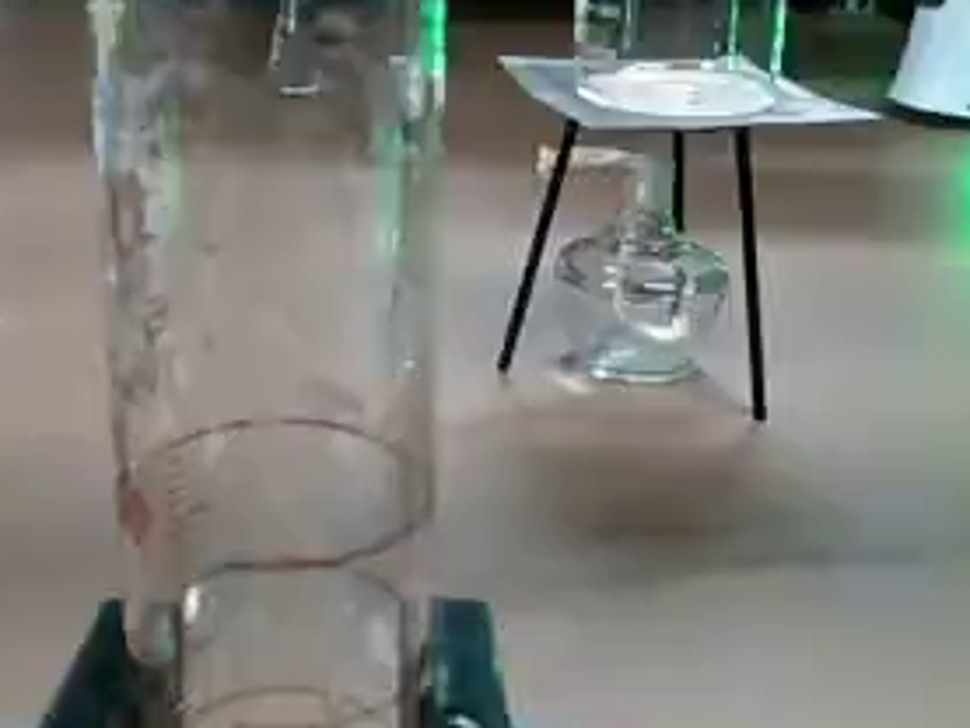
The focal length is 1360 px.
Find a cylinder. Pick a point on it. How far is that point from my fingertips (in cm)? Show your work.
Where the fingertips would meet: at (298, 670), depth ≈ 15.6 cm
Cylinder: at (267, 183), depth ≈ 11.5 cm
Ahead = object depth - fingertip depth = 11.5 - 15.6 = -4.1 cm
Right of the fingertips ≈ 0.0 cm
Down from the fingertips ≈ -5.4 cm
Straight-line distance = √(ahead² + right² + down²) = √((-4.1)² + 0.0² + (-5.4)²) = 6.8 cm
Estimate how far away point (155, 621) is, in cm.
12.7
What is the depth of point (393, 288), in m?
0.119
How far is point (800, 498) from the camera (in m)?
0.507
